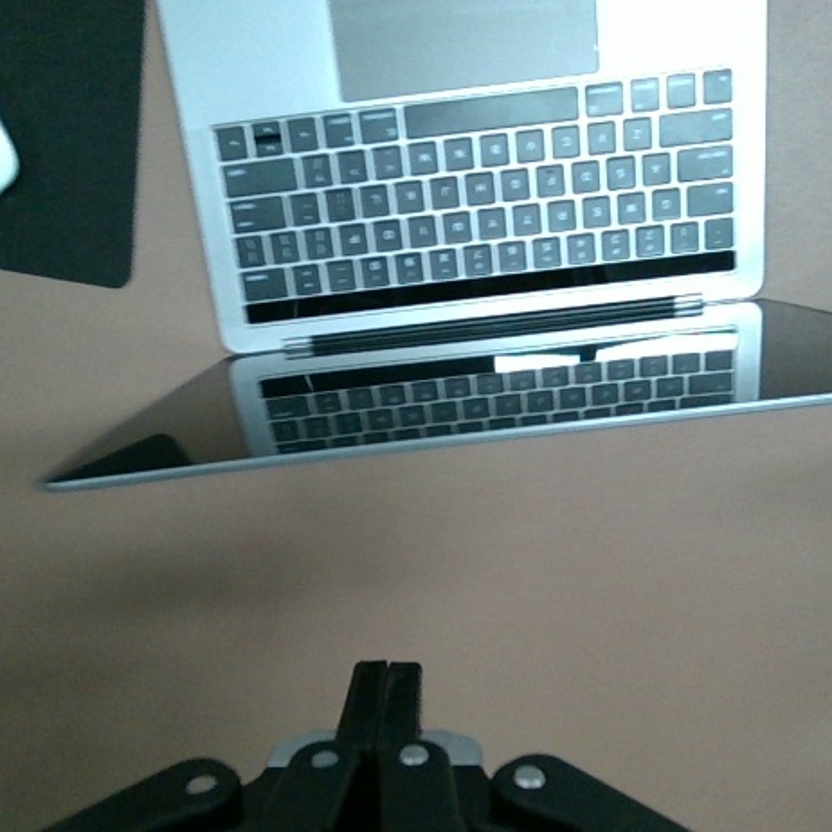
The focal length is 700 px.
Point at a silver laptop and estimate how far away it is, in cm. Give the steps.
Position in the image: (416, 170)
Edge pixels: (191, 178), (762, 178)
Size in pixels = 762 − 191 = 571 px
True size ≈ 30.3 cm
Distance = focal length × true size / size in pixels = 700 × 30.3 / 571 = 37.1 cm
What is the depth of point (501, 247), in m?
0.38
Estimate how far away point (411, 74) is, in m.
0.35
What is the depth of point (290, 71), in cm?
35.4
